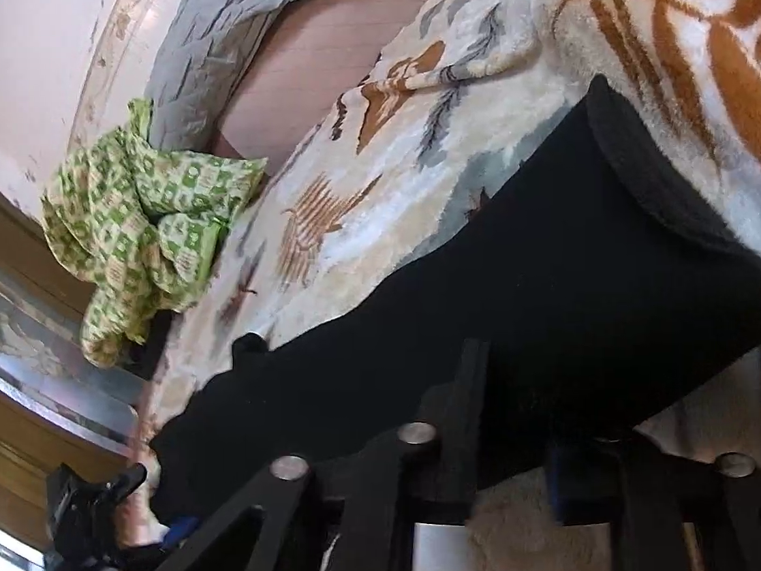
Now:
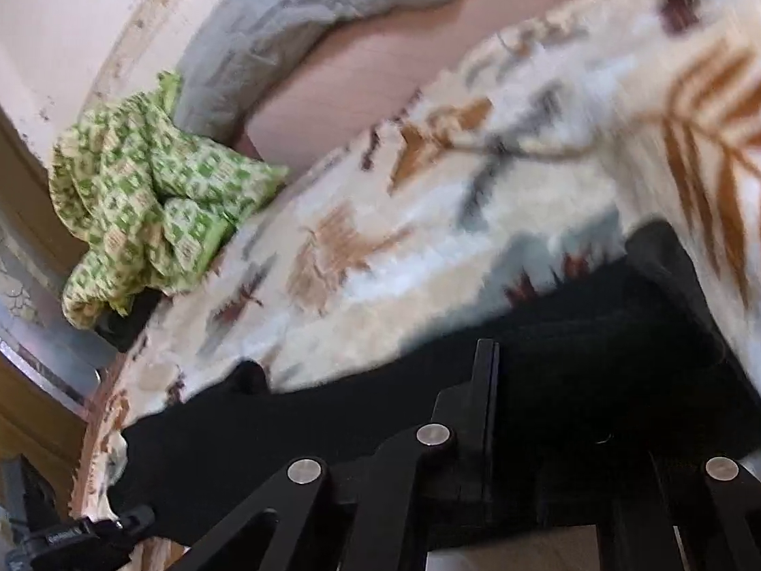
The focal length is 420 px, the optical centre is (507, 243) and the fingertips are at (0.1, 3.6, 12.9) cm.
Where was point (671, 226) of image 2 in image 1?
[622, 98]
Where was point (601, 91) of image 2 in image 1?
out of view
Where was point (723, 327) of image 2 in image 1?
[695, 187]
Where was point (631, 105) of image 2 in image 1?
out of view
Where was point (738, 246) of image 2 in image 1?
[691, 95]
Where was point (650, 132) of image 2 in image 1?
[577, 7]
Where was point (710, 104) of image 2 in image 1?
out of view
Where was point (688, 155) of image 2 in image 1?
[620, 18]
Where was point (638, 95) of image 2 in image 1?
out of view
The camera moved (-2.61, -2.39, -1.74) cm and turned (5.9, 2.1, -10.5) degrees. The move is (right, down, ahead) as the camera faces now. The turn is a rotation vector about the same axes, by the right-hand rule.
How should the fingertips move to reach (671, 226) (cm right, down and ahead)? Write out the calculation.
Same point in image 1: (622, 98)
Lens distortion: too large to triangulate
Estimated depth ≈ 17.8 cm
Right of the camera ≈ 7.3 cm
Down from the camera ≈ -0.8 cm
Offset = (right, down, depth) - fingertips = (7.3, -0.8, 17.8) - (0.1, 3.6, 12.9) = (7.2, -4.4, 4.9) cm
If I closed now, would that point be between the fingertips? no
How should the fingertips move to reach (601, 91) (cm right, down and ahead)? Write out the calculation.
Same point in image 1: out of view, so can't triangulate
Estimated depth ≈ 21.6 cm
Right of the camera ≈ 5.2 cm
Down from the camera ≈ -8.3 cm
Offset = (right, down, depth) - fingertips = (5.2, -8.3, 21.6) - (0.1, 3.6, 12.9) = (5.1, -11.9, 8.7) cm
If I closed now, would that point be between the fingertips? no
